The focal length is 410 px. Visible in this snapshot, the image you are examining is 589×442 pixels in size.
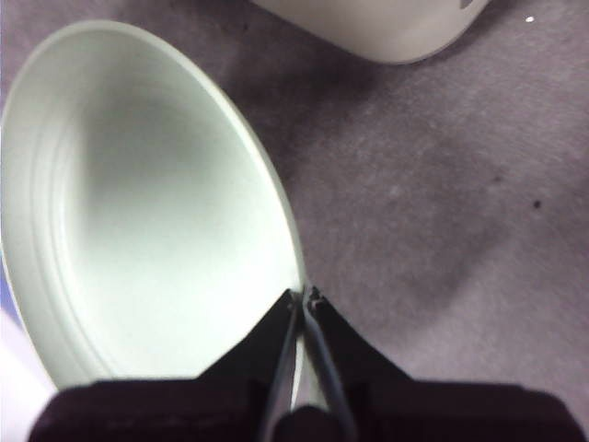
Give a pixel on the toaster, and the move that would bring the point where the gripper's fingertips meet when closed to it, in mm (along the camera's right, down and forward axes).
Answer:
[386,22], offset (40, -119, 63)

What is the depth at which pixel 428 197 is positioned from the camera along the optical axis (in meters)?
0.248

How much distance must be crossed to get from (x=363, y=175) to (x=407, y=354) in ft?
0.365

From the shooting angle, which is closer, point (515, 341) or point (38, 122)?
point (38, 122)

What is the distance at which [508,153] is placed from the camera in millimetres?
235

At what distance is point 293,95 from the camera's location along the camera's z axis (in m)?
0.277

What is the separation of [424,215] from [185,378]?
158mm

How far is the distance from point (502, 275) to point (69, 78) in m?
0.240

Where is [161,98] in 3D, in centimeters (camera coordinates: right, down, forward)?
(-5.9, -5.1, 17.5)

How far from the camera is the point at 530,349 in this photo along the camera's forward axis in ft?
0.740

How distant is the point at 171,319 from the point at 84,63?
0.392ft

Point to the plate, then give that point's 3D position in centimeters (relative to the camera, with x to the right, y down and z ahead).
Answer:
(148,203), at (-7.3, -0.7, 19.7)

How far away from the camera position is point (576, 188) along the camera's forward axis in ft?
0.734

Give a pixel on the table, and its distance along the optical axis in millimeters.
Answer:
(442,212), 245 millimeters

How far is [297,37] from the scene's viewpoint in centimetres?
27.7

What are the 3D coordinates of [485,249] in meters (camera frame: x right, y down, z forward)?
(0.104, 0.017, 0.236)

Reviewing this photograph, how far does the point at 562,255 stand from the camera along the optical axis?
0.224m

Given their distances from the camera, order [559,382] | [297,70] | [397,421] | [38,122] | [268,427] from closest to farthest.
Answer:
1. [397,421]
2. [268,427]
3. [38,122]
4. [559,382]
5. [297,70]

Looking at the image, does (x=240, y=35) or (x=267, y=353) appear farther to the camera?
(x=240, y=35)

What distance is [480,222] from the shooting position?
0.237m
